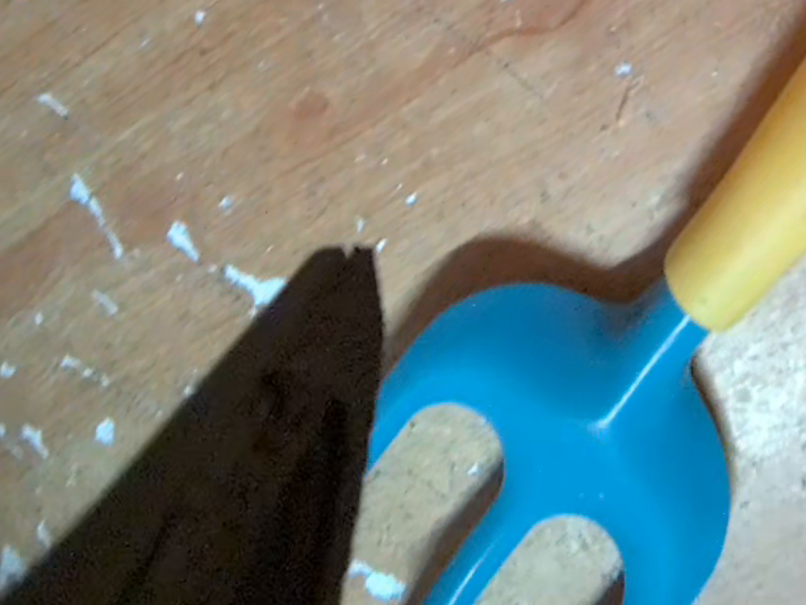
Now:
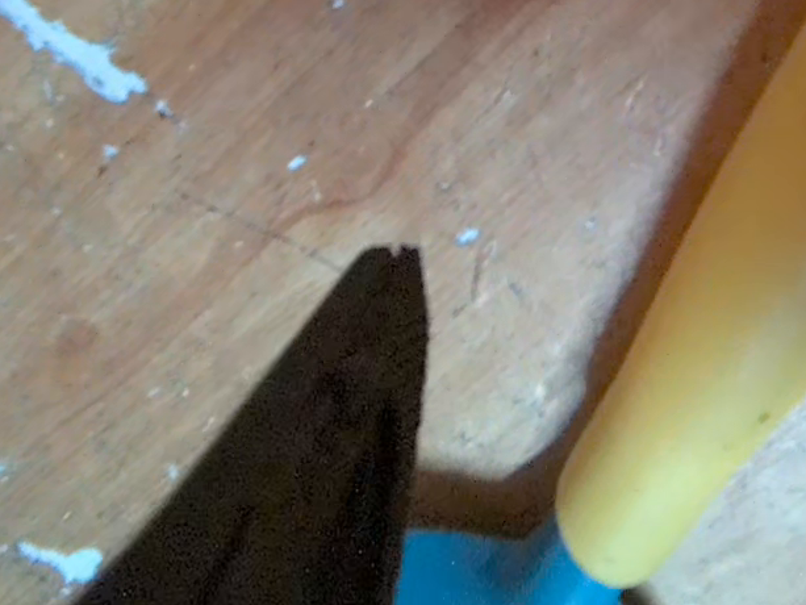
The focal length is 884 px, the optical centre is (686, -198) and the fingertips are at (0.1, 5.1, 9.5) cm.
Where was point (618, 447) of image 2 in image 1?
[722, 221]
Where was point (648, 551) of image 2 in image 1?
[734, 299]
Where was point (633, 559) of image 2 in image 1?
[721, 303]
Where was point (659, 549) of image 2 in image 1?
[743, 299]
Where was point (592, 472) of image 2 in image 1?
[698, 240]
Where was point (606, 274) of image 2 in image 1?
[719, 114]
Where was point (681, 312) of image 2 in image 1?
[786, 122]
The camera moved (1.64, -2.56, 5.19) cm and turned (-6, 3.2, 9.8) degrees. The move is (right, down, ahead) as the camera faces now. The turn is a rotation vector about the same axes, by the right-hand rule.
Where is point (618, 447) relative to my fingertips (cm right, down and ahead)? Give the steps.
In image 1: (722, 221)
Lens distortion: small
With the camera's turn undone = (722, 221) rotated by (6, -3.2, -9.8) degrees = (732, 105)
Parallax in y = 105 − 447 = -342 px
Pixels from centre = 105 − (-198) = 303 px
Depth = (focal length × move down − pixels from centre × move ahead) ÷ parallax = (884 × (-2.56) − 303 × 5.19) ÷ (-342) = (-2263.04 − 1572.57) ÷ (-342) = -3835.61 ÷ (-342) = 11.2 cm
Right of the camera ≈ -0.9 cm
Down from the camera ≈ 7.6 cm
Offset = (right, down, depth) − fingertips = (-0.9, 7.6, 11.2) − (0.1, 5.1, 9.5) = (-1.0, 2.5, 1.7) cm
Between the fingers? no
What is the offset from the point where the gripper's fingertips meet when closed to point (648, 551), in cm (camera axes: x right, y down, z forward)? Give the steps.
In image 1: (734, 299)
Lens distortion: small
With the camera's turn undone = (734, 299) rotated by (6, -3.2, -9.8) degrees = (755, 172)
Parallax in y = 172 − 551 = -379 px
Pixels from centre = 172 − (-198) = 370 px
Depth = (focal length × move down − pixels from centre × move ahead) ÷ parallax = (884 × (-2.56) − 370 × 5.19) ÷ (-379) = (-2263.04 − 1920.3) ÷ (-379) = -4183.34 ÷ (-379) = 11.0 cm
Right of the camera ≈ -0.5 cm
Down from the camera ≈ 8.7 cm
Offset = (right, down, depth) − fingertips = (-0.5, 8.7, 11.0) − (0.1, 5.1, 9.5) = (-0.6, 3.6, 1.5) cm
Between the fingers? no
